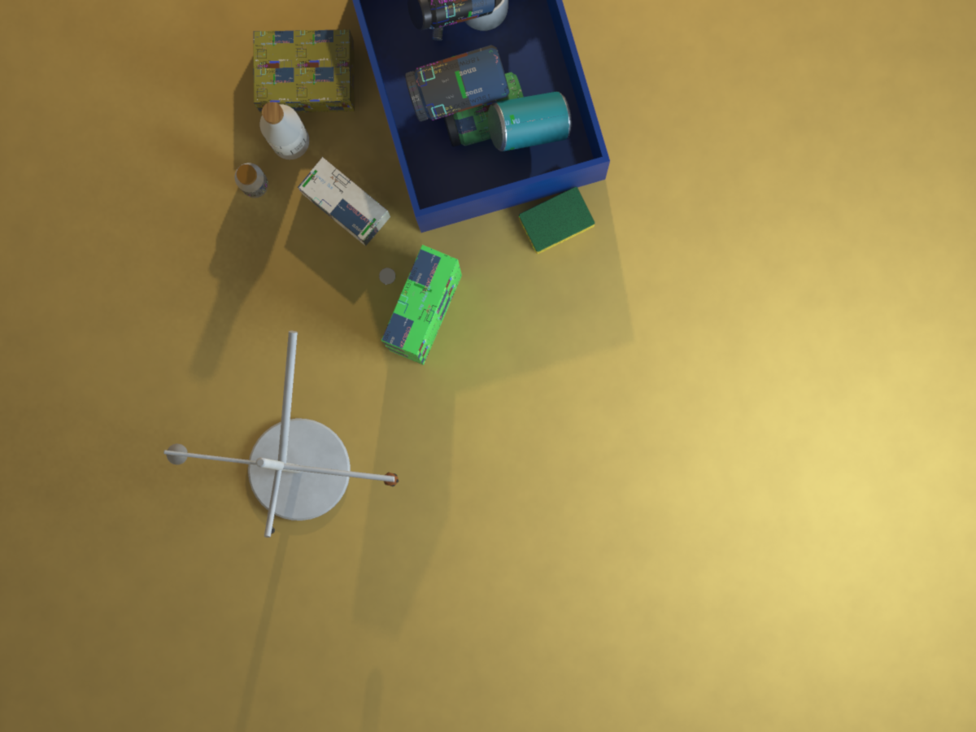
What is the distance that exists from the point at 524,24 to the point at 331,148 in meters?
0.360

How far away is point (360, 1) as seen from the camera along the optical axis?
3200 millimetres

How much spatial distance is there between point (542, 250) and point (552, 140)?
0.178 metres

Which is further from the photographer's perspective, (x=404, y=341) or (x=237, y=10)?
(x=237, y=10)

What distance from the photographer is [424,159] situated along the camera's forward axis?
3.180m

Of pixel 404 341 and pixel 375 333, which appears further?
pixel 375 333

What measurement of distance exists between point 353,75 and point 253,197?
9.72 inches

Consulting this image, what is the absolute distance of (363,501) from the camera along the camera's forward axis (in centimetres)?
314.7

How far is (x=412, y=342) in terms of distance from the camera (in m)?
2.958

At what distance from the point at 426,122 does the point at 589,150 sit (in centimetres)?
25.9

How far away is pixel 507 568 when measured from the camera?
3.136 m

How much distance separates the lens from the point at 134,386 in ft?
10.386

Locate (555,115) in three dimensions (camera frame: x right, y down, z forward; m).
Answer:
(0.102, -0.376, 3.043)

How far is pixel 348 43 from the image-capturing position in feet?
10.229

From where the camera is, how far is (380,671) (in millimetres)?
3128

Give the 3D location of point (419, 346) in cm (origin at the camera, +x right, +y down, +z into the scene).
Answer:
(-10.0, -2.8, 295.7)
